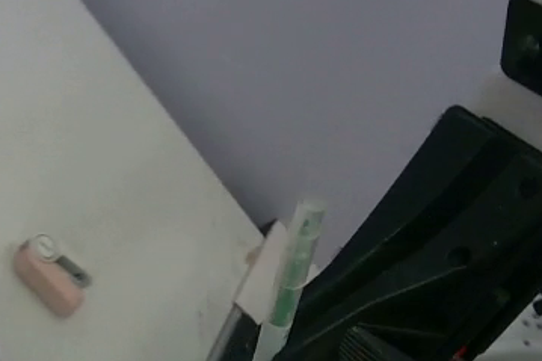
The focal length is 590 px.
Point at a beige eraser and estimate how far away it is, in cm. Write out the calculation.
Position in the image: (47, 278)
Edges: (19, 249), (75, 308)
Span in the image = √((75 - 19)² + (308 - 249)²) = 81 px
Real span ≈ 6.3 cm
Depth = focal length · real span / span in the image = 590 · 6.3 / 81 = 45.9 cm
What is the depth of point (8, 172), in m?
0.498
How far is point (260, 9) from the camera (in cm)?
66.8
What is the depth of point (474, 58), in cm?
62.2
